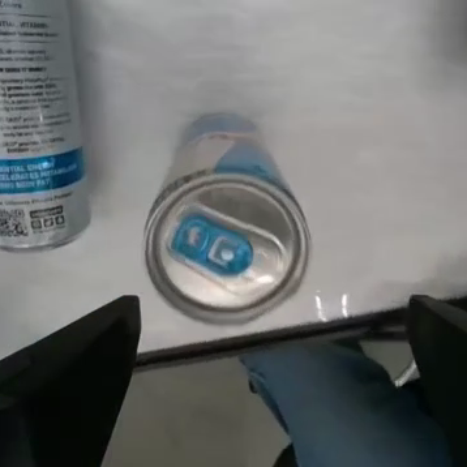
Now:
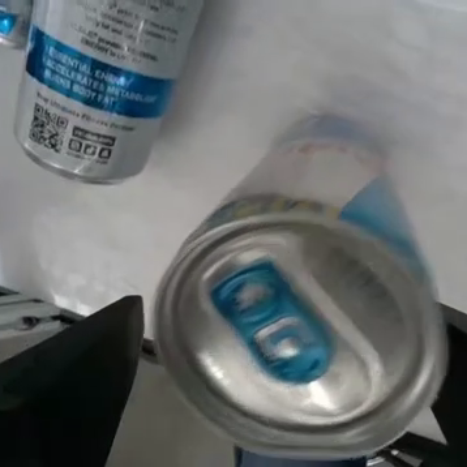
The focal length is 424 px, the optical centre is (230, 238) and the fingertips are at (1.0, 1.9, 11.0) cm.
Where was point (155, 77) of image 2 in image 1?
[68, 151]
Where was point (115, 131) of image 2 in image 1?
[59, 201]
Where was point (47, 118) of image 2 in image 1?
[7, 215]
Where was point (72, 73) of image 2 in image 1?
[11, 176]
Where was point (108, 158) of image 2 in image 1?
[64, 222]
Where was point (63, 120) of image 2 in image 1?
[19, 211]
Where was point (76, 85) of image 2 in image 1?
[17, 182]
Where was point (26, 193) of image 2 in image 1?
[9, 281]
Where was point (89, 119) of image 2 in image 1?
[38, 201]
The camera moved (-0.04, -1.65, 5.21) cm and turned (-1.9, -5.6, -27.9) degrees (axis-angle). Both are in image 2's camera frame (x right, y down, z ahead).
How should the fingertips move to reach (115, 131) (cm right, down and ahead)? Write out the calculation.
In image 1: (59, 201)
Lens distortion: small
With the camera's turn undone = (59, 201) rotated by (1.9, 5.6, 27.9) degrees = (142, 124)
Shift in x = 142 − 115 = 27 px
Pixels from centre = 142 − 230 = -88 px
Depth = (focal length × move right − pixels from centre × move ahead) ÷ shift = (424 × (-0.04) − (-88) × 5.21) ÷ 27 = (-16.96 − (-458.48)) ÷ 27 = 441.52 ÷ 27 = 16.4 cm
Right of the camera = (x − centre x) × depth ÷ focal length = (115 − 230) × 16.4 ÷ 424 = -4.4 cm
Down from the camera = (y − centre y) × depth ÷ focal length = (131 − 238) × 16.4 ÷ 424 = -4.1 cm
From the fingertips = (right, down, depth) − fingertips = (-4.4, -4.1, 16.4) − (1.0, 1.9, 11.0) = (-5.4, -6.0, 5.4) cm
Between the fingers? no
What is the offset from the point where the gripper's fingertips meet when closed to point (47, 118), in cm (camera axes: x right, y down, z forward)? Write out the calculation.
In image 1: (7, 215)
Lens distortion: small
With the camera's turn undone = (7, 215) rotated by (1.9, 5.6, 27.9) degrees = (93, 114)
Shift in x = 93 − 47 = 46 px
Pixels from centre = 93 − 230 = -137 px
Depth = (focal length × move right − pixels from centre × move ahead) ÷ shift = (424 × (-0.04) − (-137) × 5.21) ÷ 46 = (-16.96 − (-713.77)) ÷ 46 = 696.81 ÷ 46 = 15.1 cm
Right of the camera = (x − centre x) × depth ÷ focal length = (47 − 230) × 15.1 ÷ 424 = -6.5 cm
Down from the camera = (y − centre y) × depth ÷ focal length = (118 − 238) × 15.1 ÷ 424 = -4.3 cm
From the fingertips = (right, down, depth) − fingertips = (-6.5, -4.3, 15.1) − (1.0, 1.9, 11.0) = (-7.5, -6.2, 4.1) cm
Between the fingers? no
